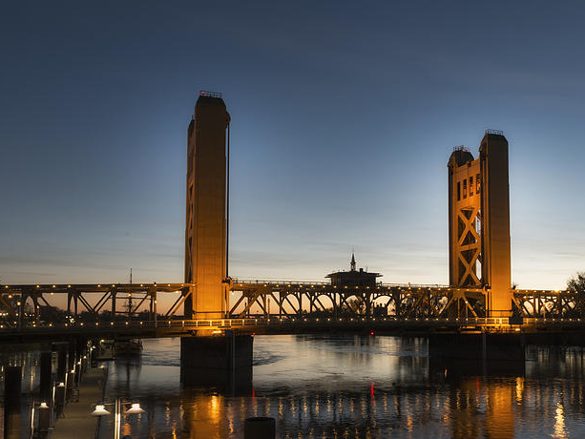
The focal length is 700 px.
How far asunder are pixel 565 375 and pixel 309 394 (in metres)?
30.5

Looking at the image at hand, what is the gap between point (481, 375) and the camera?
2878 inches

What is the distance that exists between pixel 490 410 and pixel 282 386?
905 inches

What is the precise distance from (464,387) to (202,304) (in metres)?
27.2

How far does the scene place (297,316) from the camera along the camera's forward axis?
75.0 metres

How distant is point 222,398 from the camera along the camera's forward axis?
52770 mm

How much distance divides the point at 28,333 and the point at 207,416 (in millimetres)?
26734

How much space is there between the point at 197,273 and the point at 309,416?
30482 mm

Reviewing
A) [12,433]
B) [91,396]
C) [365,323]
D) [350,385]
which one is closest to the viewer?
[12,433]

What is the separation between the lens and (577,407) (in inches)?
1814

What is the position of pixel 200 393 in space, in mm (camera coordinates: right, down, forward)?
(-7188, 13740, 55571)

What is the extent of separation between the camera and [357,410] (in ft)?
153

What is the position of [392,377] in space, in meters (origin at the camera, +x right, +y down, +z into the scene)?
(10.49, 16.53, 72.32)

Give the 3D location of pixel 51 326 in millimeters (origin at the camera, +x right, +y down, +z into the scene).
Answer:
(-21692, 9679, 64444)

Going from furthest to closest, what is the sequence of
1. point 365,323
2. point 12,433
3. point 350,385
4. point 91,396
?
point 365,323
point 350,385
point 91,396
point 12,433

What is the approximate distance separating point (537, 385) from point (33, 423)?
4271 centimetres

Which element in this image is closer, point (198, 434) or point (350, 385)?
point (198, 434)

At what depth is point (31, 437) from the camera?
108ft

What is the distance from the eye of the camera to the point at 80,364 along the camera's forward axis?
67.6 meters

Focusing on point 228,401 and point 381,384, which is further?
point 381,384

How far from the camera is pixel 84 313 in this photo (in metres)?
73.4

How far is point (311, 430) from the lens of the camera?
38926 millimetres
